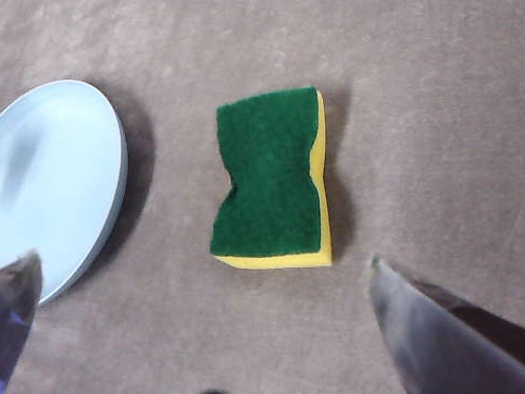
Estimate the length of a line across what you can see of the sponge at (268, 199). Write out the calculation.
Physical size ≈ 10.1 cm
Edges: (264, 95), (272, 266)
Apparent size = √((272 - 264)² + (266 - 95)²) = 171 px
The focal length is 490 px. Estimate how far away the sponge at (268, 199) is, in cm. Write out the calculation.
Depth = focal length · physical size / apparent size = 490 · 10.1 / 171 = 28.9 cm
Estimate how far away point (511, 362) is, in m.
0.082
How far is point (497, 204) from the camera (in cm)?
24.2
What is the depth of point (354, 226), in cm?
27.5
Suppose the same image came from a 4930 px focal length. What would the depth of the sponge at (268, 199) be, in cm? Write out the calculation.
Depth = focal length · physical size / apparent size = 4930 · 10.1 / 171 = 291.2 cm
